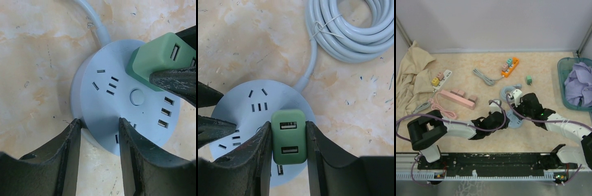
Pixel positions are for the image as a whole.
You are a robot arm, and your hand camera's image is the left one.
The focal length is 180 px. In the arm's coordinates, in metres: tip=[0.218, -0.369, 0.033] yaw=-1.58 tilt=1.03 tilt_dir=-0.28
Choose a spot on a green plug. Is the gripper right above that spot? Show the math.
Green plug: at (162, 59)
Where the gripper would land: (99, 120)
Offset right in the picture ≈ 0.022 m
Offset up in the picture ≈ 0.041 m
Picture right, in the arm's axes = (cos(yaw), sin(yaw)) = (cos(-1.58), sin(-1.58)) = (-0.009, -1.000)
Picture up, in the arm's axes = (-sin(yaw), cos(yaw)) = (1.000, -0.009)
Move = offset right · picture right + offset up · picture up = 0.022 · (-0.009, -1.000) + 0.041 · (1.000, -0.009) = (0.041, -0.022) m
Goal = tip + move = (0.218, -0.369) + (0.041, -0.022) = (0.259, -0.391) m
Length of the move = √(0.041² + (-0.022)²) = 0.047 m
Lined up (within 0.02 m)? 0.047 ≥ 0.02, so no
